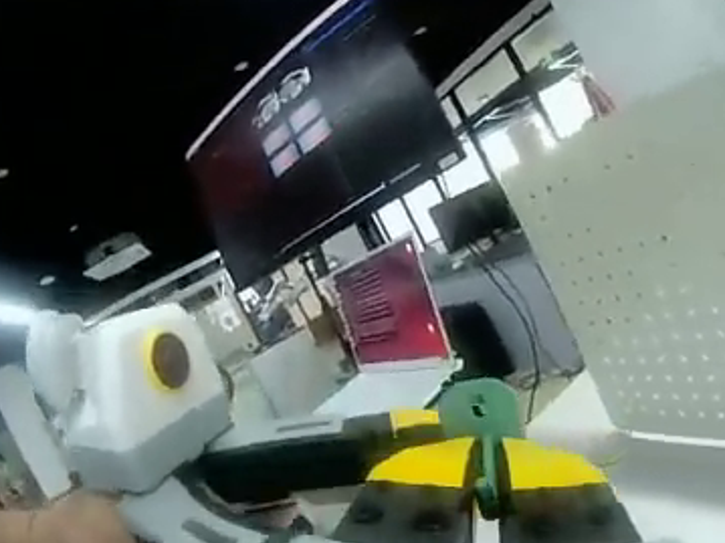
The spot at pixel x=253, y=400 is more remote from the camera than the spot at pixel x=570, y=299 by three thousand eight hundred forty-five millimetres.
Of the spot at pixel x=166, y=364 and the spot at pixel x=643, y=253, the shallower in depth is the spot at pixel x=166, y=364.
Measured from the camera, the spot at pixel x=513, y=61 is three thousand six hundred forty-six millimetres away.
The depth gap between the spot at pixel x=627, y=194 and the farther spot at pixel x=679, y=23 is one thousand three hundred ninety-two millimetres.
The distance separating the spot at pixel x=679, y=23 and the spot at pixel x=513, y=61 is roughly two thousand sixty-four millimetres.
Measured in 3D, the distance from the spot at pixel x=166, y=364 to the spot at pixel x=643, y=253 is three hundred sixty-nine millimetres.
